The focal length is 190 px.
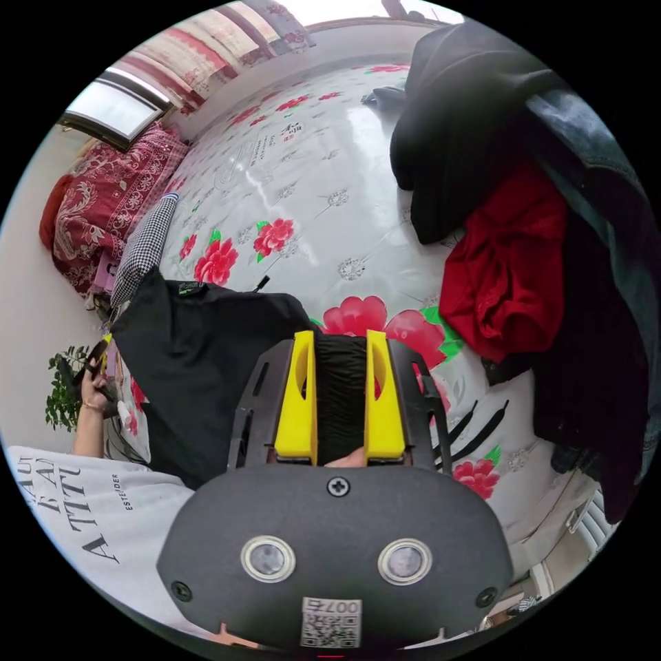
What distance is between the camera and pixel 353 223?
273mm

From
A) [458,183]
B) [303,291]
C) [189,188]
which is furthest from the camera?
[189,188]

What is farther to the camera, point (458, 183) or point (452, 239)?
point (452, 239)

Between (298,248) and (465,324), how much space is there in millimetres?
273

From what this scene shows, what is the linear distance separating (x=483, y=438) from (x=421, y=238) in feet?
0.908

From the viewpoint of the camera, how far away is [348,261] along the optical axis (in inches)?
10.55

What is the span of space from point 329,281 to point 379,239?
0.315ft

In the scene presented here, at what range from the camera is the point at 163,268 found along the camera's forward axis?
1.634ft

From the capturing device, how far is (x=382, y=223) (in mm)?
258

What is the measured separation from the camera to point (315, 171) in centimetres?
31.7

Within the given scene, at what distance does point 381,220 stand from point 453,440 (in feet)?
1.058

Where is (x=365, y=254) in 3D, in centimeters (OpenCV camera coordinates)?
(5.1, -11.9, 26.1)

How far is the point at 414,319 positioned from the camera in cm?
22.8

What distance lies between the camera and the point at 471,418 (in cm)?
18.7

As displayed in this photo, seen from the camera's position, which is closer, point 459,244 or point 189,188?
point 459,244

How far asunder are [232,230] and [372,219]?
1.055 ft

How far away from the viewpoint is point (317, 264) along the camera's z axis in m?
0.286

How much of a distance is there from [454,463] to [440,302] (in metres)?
0.209

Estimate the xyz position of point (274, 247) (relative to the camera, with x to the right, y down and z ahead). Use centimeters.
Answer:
(-10.1, -16.3, 32.1)

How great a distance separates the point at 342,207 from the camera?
0.284 meters

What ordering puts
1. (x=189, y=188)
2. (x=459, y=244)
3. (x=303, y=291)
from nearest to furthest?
(x=459, y=244), (x=303, y=291), (x=189, y=188)

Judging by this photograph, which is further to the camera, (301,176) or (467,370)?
(301,176)

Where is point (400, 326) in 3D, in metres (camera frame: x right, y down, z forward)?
(0.089, -0.014, 0.233)
